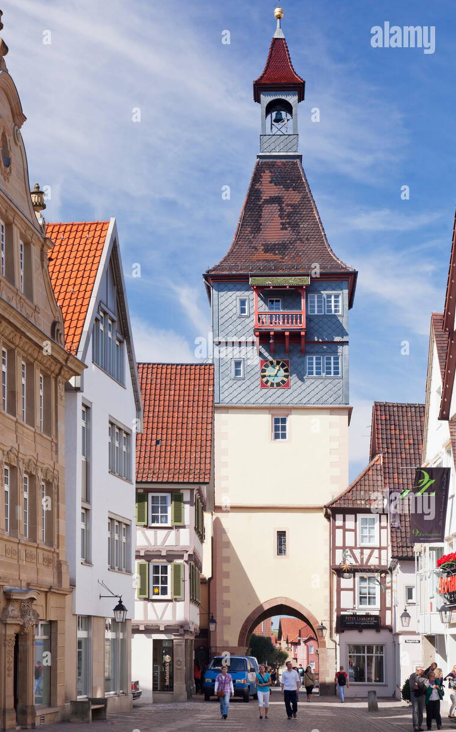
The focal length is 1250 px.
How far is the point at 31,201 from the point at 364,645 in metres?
29.7

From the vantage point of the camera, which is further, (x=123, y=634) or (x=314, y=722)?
(x=123, y=634)

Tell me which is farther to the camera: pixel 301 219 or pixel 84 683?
pixel 301 219

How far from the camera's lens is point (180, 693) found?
135ft

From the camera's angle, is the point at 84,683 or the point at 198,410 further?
the point at 198,410

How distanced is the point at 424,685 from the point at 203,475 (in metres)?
19.8

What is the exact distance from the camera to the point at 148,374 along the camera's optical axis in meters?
50.7

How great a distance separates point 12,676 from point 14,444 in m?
4.27

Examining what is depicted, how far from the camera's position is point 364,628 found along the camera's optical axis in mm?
50294

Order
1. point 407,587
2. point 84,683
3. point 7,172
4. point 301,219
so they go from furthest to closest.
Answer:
point 301,219, point 407,587, point 84,683, point 7,172

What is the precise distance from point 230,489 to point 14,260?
31463mm

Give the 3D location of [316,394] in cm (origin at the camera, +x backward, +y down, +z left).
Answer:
(-5496, 126, -390)

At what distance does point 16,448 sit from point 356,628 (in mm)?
29477

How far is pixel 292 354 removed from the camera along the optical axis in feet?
181

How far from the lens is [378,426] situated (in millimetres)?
52205

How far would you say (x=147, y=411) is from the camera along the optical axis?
4817cm

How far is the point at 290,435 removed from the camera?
55.0m

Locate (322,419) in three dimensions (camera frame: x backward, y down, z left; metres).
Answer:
(-54.83, 2.33, -4.13)

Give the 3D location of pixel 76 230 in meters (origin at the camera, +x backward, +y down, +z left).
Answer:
(-32.31, -3.48, 3.92)

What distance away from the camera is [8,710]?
2246 cm

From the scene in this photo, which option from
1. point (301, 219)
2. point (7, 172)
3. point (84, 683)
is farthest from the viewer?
point (301, 219)

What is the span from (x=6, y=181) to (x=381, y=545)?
30.9 meters

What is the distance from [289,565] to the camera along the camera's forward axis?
53.3 meters
